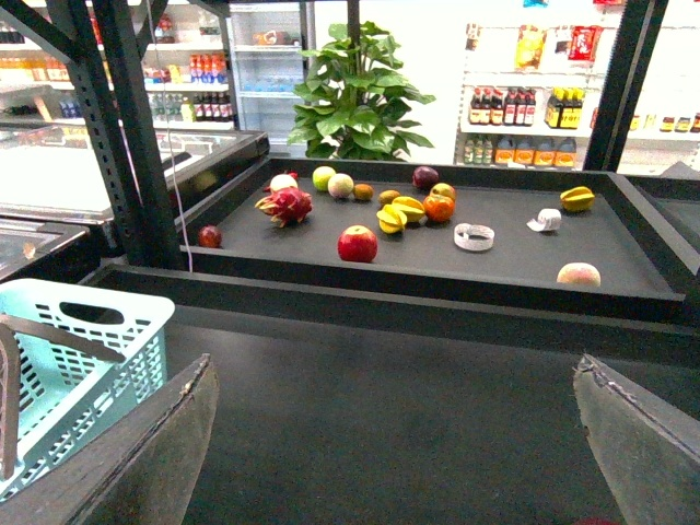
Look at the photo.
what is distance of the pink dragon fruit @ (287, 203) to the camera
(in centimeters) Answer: 118.3 centimeters
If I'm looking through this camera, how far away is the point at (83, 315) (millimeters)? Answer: 697 millimeters
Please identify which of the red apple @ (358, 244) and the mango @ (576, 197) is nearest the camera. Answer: the red apple
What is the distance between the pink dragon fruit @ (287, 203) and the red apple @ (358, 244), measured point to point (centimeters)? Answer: 28.2 centimeters
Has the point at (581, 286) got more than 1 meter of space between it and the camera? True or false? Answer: false
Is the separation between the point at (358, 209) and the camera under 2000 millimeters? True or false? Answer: true
